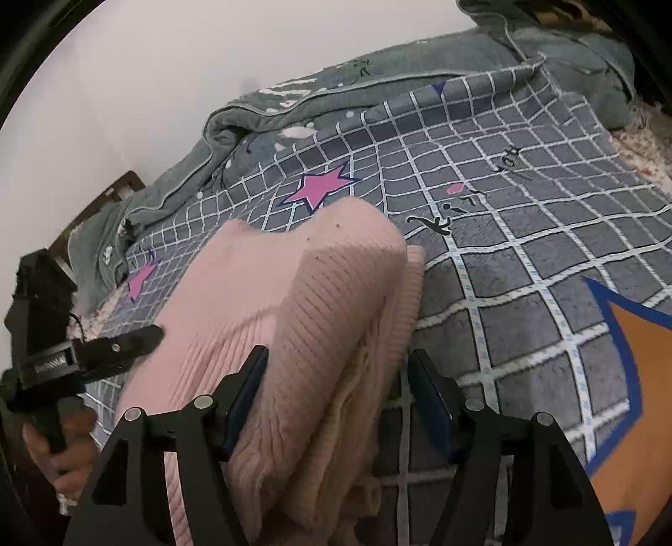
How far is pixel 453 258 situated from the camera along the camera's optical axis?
14.4 centimetres

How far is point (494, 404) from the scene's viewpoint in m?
0.083

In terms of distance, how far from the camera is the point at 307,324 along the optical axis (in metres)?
0.089

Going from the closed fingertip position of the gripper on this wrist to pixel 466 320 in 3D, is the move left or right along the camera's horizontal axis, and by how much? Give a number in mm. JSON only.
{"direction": "right", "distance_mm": 59}

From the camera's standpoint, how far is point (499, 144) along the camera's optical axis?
0.231 metres

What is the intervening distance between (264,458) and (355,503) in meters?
0.049

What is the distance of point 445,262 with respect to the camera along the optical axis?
0.475ft

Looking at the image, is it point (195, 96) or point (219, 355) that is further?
point (195, 96)

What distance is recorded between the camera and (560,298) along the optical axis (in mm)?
93

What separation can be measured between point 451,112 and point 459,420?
40.6 cm

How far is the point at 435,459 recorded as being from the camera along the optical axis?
0.083m

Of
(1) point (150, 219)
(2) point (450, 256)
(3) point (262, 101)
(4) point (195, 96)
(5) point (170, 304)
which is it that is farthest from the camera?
(4) point (195, 96)

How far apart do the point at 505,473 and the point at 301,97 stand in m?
0.643

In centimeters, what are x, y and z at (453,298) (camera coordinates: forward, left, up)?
(12.5, -5.8, -0.6)

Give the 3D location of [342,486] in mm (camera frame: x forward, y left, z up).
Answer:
(75, -1, -74)

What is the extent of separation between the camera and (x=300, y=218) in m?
0.315

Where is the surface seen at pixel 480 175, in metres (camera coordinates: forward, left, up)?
(0.216, -0.140, 0.111)

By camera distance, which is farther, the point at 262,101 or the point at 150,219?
the point at 150,219

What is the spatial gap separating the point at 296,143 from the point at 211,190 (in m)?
0.236

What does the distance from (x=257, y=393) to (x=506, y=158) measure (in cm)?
31.0

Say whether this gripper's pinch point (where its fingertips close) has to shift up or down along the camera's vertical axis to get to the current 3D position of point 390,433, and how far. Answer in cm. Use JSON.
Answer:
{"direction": "down", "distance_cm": 2.8}

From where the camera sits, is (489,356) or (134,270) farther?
(134,270)

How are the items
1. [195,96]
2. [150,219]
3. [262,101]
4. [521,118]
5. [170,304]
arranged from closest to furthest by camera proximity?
[170,304], [521,118], [262,101], [150,219], [195,96]

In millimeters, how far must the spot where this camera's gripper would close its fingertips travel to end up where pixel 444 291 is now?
63

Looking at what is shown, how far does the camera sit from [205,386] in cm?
11.0

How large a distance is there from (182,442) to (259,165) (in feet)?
1.574

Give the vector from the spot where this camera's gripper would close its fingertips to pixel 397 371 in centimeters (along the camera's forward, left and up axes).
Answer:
(-1.6, -2.5, -0.3)
